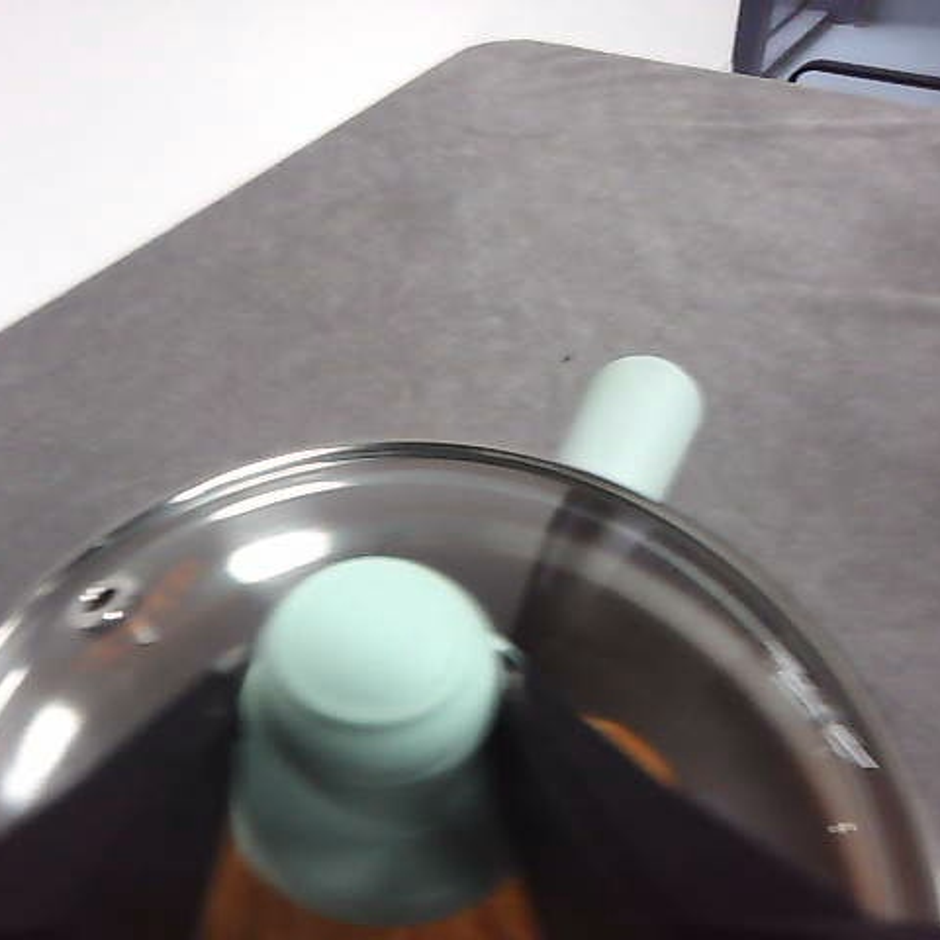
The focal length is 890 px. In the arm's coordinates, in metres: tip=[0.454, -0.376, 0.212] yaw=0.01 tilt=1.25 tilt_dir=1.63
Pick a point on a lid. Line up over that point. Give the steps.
Lid: at (655, 631)
Spot straight below the gripper: (374, 684)
Error right in the image ≈ 0.051 m
Error up in the image ≈ 0.042 m
Image right, in the arm's axes = (cos(yaw), sin(yaw)) = (cos(0.01), sin(0.01)) = (1.000, 0.010)
Image up, in the arm's axes = (-sin(yaw), cos(yaw)) = (-0.010, 1.000)
Move = error right × image right + error up × image up = 0.051 × (1.000, 0.010) + 0.042 × (-0.010, 1.000) = (0.051, 0.043) m
Target = tip + move = (0.454, -0.376) + (0.051, 0.043) = (0.505, -0.333) m
Length of the move = √(0.051² + 0.043²) = 0.067 m
Lined up already (within 0.02 m)? 0.067 ≥ 0.02, so no
